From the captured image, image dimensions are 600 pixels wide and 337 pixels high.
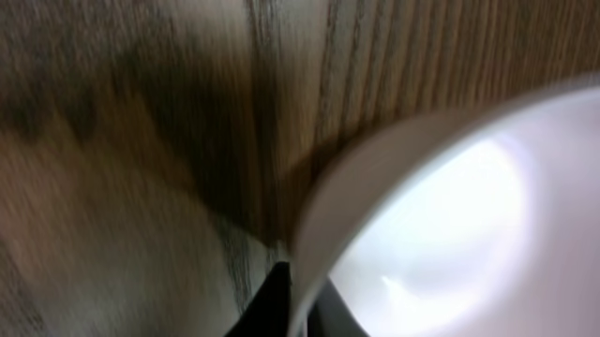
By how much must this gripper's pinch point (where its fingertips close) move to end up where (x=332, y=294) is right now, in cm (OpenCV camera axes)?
(0.8, -0.4, -2.4)

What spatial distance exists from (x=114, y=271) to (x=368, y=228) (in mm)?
86

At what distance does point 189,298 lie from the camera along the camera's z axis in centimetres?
10.8

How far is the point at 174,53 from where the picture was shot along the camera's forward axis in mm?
81

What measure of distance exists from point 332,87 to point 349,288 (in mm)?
75

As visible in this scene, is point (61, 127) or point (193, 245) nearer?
point (61, 127)

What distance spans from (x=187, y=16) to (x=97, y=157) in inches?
1.84

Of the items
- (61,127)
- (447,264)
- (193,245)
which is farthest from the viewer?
(447,264)

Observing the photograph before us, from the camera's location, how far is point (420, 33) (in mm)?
96

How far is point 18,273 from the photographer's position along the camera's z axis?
0.298ft

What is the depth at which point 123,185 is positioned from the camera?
0.293 ft

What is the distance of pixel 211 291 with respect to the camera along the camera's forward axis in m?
0.109

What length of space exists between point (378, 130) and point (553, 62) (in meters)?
0.073

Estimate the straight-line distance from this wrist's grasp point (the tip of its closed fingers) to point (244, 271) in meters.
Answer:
0.024

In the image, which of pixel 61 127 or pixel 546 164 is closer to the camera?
pixel 61 127

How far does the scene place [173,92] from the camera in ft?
0.277

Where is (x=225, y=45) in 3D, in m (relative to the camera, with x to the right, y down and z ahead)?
(-0.021, -0.034, 0.084)

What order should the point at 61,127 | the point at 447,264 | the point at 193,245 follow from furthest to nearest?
the point at 447,264
the point at 193,245
the point at 61,127

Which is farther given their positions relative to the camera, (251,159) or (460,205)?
(460,205)

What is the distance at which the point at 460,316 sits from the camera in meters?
0.133

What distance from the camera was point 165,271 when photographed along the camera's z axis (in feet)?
0.335

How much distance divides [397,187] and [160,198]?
77mm

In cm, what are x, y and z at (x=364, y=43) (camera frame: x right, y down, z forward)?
(1.9, -3.9, 9.3)

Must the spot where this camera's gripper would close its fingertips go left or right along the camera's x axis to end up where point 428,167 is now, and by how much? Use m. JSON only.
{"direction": "right", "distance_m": 0.045}

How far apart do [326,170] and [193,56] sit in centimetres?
5.3

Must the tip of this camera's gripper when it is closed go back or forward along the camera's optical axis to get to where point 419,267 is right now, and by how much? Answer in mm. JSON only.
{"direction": "forward", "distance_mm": 27}

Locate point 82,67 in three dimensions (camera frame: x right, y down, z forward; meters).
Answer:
(-0.056, -0.026, 0.078)
